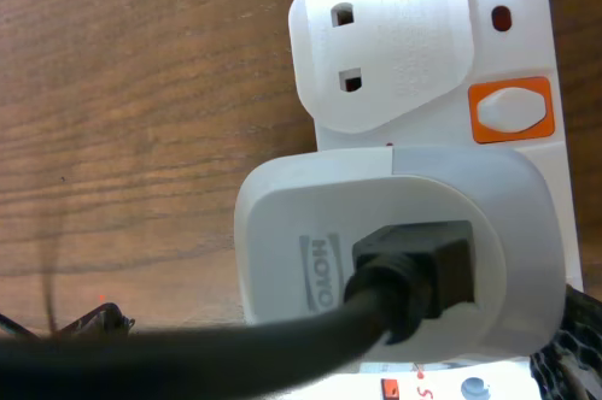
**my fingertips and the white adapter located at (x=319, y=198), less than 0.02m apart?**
no

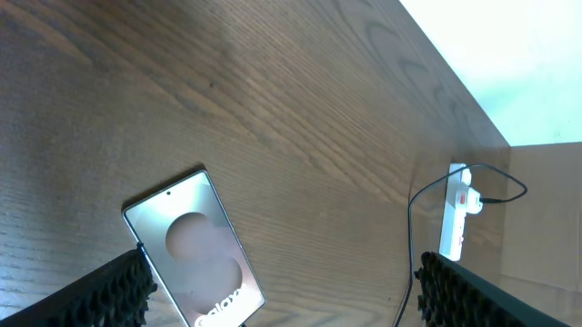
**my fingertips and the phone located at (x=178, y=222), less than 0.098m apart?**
no

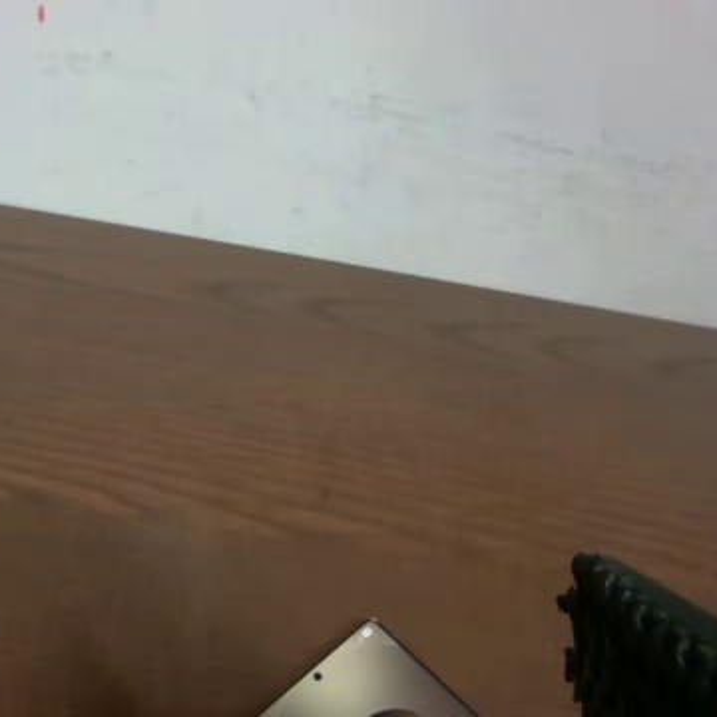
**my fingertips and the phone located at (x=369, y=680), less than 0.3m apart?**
yes

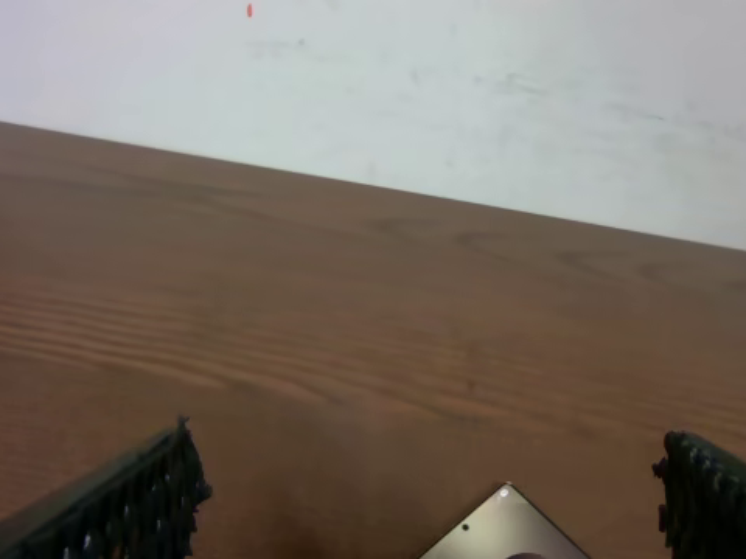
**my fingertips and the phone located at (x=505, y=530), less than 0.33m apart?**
yes

